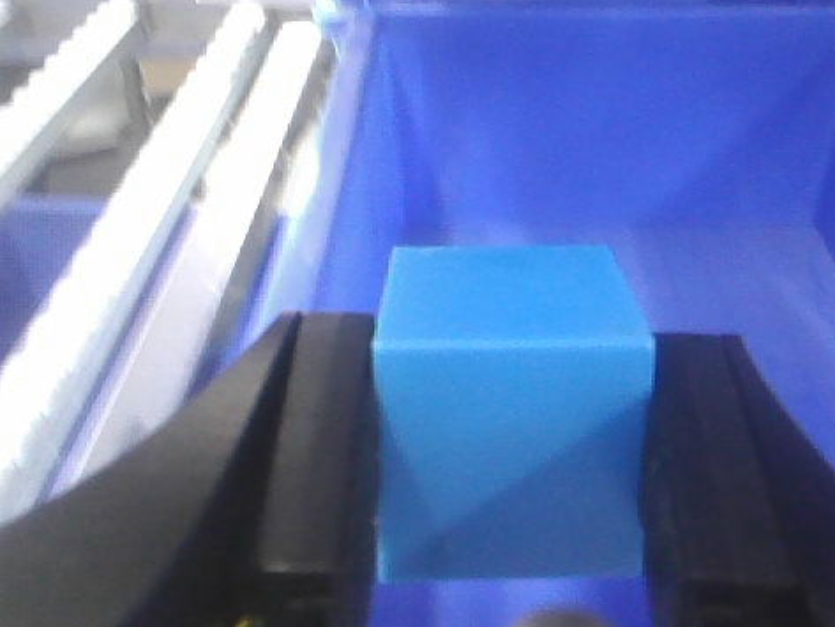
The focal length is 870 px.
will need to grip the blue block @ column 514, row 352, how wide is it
About 0.032 m.
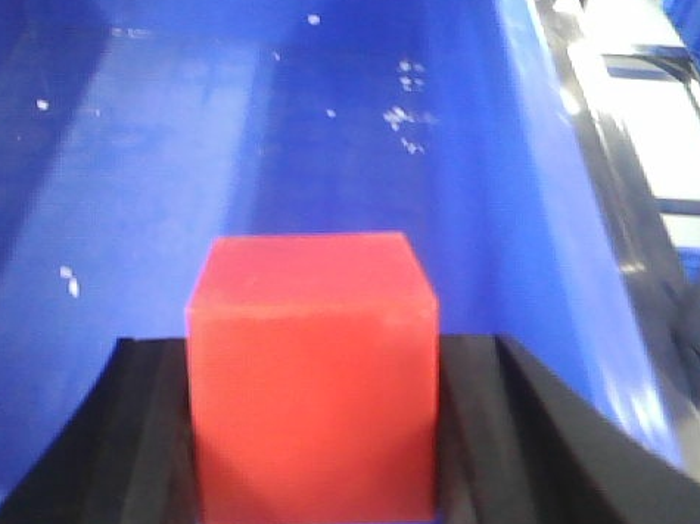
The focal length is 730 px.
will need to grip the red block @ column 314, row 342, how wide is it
About 0.034 m.
